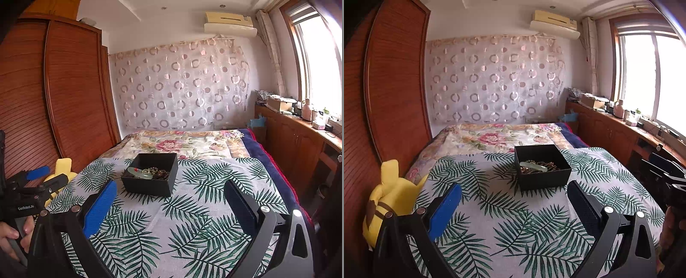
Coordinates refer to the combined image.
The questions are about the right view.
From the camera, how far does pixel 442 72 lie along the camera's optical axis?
163.5 cm

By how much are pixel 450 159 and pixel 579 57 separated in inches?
103.63

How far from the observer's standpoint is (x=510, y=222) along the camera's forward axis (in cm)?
23.2

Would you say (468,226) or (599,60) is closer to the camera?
(468,226)

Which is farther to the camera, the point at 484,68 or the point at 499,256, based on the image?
the point at 484,68

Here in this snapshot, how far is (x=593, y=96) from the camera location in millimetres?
1538

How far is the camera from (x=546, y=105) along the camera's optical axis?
7.104 feet

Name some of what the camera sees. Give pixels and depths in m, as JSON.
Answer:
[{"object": "palm-leaf cloth", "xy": [515, 224], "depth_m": 0.227}]

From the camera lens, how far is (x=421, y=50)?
0.729m

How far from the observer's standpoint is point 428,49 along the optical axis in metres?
1.372

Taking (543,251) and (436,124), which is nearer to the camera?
(543,251)

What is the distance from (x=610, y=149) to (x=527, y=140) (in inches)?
41.26

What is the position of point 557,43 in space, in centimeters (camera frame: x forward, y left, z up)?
(167.0, -73.6, 176.4)

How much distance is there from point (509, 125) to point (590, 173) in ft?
4.012

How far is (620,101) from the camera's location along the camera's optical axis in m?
1.212

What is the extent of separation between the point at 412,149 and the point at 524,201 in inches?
40.50

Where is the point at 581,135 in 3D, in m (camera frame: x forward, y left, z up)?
(1.855, -1.033, 0.158)

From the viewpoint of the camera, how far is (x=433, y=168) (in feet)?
1.186
